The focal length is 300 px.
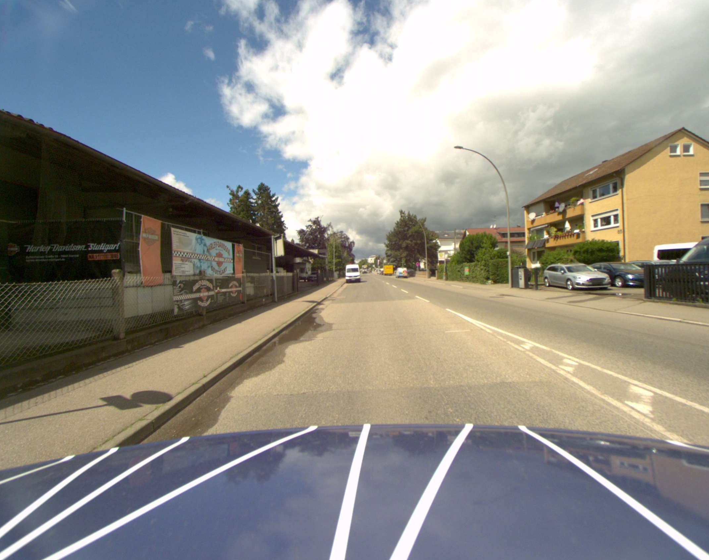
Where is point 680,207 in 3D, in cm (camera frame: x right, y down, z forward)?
(2719, -601, 2383)

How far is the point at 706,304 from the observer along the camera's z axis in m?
8.83

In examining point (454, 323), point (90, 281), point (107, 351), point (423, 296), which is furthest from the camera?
point (423, 296)

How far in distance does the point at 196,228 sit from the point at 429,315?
14639 millimetres

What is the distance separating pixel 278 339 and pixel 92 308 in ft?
13.6

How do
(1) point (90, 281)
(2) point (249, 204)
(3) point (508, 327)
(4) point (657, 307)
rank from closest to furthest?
(1) point (90, 281)
(3) point (508, 327)
(4) point (657, 307)
(2) point (249, 204)

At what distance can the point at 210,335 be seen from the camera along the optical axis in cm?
802

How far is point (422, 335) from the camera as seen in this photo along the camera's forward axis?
7.61 metres

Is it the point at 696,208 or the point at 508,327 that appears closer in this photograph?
the point at 508,327

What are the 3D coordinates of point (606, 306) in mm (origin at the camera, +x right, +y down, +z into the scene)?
(9726, 1024, 11247)

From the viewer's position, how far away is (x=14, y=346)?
21.4 ft

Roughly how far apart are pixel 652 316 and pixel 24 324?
1655 cm

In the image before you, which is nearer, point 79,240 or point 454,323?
point 79,240

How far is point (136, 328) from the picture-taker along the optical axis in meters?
7.66

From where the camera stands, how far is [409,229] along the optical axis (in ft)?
184

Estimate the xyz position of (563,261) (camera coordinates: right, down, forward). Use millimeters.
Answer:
(20496, -1867, 28687)

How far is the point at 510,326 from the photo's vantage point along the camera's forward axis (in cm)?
827

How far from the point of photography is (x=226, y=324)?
31.4 ft

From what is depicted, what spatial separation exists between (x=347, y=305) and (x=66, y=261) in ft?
34.2

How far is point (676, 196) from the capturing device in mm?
23840

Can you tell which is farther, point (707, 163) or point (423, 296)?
point (707, 163)

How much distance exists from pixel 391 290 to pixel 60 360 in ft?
65.7

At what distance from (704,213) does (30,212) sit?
138ft
